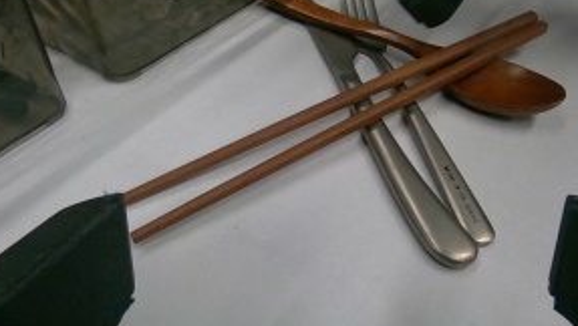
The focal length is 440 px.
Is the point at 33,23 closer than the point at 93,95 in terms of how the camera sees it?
Yes

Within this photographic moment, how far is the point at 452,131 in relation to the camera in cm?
21.1

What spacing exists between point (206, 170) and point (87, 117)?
6.4 cm

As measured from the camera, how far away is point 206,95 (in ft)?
0.718

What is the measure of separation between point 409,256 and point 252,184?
0.068m

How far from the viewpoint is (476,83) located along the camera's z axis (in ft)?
0.724

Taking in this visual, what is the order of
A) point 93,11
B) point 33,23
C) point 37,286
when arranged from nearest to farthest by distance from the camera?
point 37,286
point 33,23
point 93,11

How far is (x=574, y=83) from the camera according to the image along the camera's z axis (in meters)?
0.246

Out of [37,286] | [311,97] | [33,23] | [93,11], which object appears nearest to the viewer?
[37,286]

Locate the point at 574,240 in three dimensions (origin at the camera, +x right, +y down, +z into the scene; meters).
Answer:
(0.048, 0.013, 0.072)

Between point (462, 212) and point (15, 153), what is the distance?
186mm

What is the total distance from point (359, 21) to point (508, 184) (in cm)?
12.5

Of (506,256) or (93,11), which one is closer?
(506,256)

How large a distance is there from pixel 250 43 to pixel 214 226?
0.126m

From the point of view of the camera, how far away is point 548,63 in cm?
25.8

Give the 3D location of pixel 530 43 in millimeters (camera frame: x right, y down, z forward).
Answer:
(152, -75, 272)

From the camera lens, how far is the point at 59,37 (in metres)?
0.224

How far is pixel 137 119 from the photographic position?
0.204 meters

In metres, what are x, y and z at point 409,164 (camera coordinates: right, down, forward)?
(0.052, 0.001, 0.187)

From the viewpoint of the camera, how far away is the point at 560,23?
294 mm

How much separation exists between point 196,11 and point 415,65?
12.0 cm

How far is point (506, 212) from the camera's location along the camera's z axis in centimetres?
17.9
